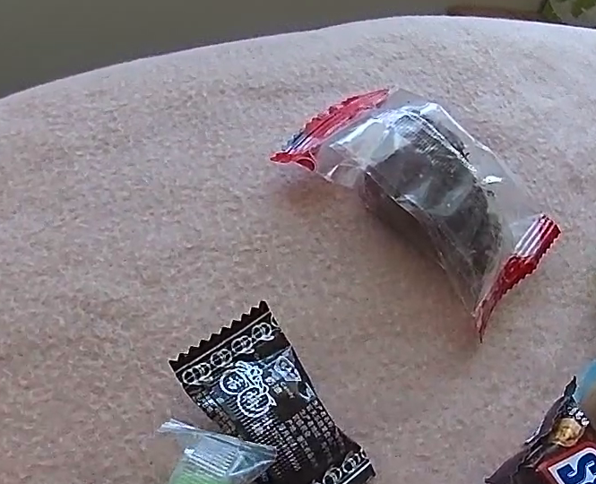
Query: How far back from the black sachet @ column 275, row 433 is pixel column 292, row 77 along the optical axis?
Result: 85 mm
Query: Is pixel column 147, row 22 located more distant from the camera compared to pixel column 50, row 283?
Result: Yes
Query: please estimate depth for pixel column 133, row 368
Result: 129 mm
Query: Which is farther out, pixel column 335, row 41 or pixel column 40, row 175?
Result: Pixel column 335, row 41
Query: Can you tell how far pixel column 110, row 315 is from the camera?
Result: 136 mm
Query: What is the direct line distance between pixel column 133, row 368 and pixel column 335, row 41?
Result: 161 mm
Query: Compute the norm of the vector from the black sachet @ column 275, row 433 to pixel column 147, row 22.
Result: 569 mm
